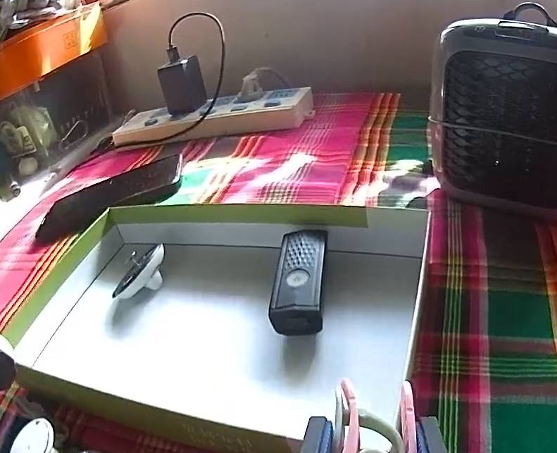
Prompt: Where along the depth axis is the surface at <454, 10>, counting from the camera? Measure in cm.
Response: Close to 47.0 cm.

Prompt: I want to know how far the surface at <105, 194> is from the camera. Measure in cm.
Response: Around 41.7 cm.

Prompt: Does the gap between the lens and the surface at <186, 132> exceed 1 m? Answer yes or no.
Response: No

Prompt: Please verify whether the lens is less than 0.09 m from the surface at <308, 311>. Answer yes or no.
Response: No

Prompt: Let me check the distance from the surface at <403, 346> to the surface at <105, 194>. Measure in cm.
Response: 33.5 cm or so.

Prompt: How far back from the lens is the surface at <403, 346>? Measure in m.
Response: Maybe 0.202 m.

